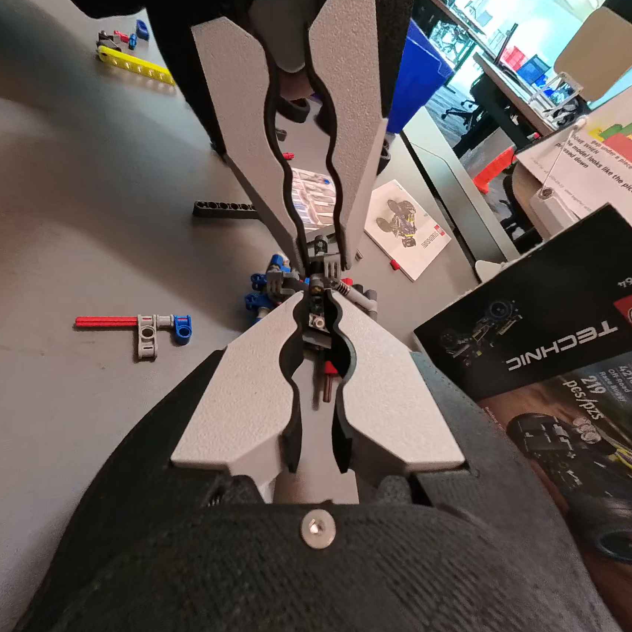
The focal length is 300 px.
<question>please estimate depth for the spot at (x=409, y=228)
(a) 34.4 cm (b) 15.9 cm</question>
<answer>(a)</answer>
<question>Give the 3D distance separating the spot at (x=333, y=285) and the spot at (x=62, y=198).
(a) 15.7 cm (b) 9.1 cm</question>
<answer>(a)</answer>
<question>What's farther from the viewpoint: the spot at (x=201, y=402) or the spot at (x=41, y=559)?
(a) the spot at (x=41, y=559) (b) the spot at (x=201, y=402)</question>
<answer>(a)</answer>
